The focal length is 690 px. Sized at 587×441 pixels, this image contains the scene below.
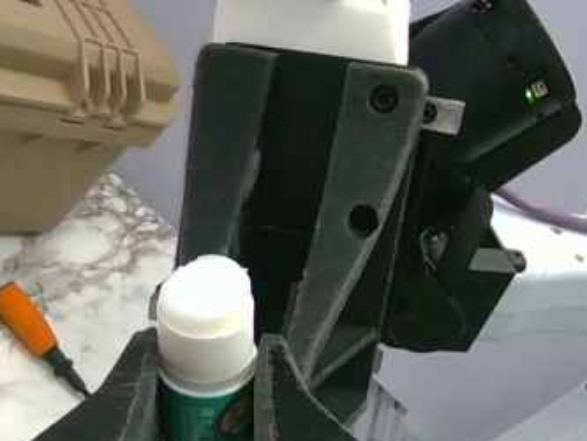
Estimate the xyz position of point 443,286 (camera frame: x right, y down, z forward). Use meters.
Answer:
(0.064, 0.029, 0.303)

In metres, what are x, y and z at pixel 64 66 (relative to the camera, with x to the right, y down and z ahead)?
(-0.161, -0.108, 0.480)

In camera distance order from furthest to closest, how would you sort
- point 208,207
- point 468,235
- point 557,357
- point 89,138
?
1. point 557,357
2. point 89,138
3. point 468,235
4. point 208,207

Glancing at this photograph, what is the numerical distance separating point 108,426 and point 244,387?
0.124 ft

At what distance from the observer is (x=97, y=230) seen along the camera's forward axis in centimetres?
72.2

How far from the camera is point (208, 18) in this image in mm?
761

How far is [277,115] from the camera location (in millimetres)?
199

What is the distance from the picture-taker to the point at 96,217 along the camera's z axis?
73.4 cm

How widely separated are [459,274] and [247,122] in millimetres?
151

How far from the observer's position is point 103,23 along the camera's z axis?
0.527 meters

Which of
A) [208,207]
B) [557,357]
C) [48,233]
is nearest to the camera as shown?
[208,207]

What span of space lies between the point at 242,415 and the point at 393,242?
8.9 cm

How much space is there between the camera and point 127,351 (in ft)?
0.415

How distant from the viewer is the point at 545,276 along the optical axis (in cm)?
33.1

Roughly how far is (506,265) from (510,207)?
0.161 feet

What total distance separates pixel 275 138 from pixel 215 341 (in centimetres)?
9.5

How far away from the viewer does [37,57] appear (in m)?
0.461

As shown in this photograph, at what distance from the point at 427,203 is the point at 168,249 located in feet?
1.754

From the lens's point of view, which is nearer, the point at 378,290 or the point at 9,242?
the point at 378,290

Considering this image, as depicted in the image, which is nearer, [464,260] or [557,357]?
[464,260]

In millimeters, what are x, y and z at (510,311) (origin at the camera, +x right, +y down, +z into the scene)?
(103, 44, 336)

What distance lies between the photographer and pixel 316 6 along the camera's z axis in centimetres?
20.0
